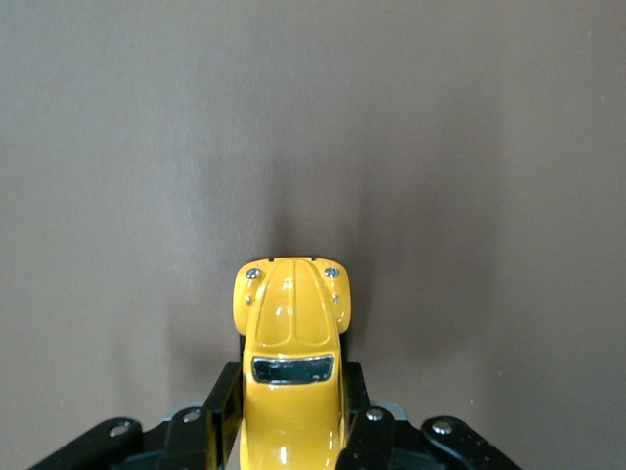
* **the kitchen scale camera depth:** Not in view.
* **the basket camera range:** Basket not found.
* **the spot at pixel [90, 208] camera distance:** 6.3 inches.
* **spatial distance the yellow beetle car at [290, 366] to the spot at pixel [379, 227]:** 2.8 inches.
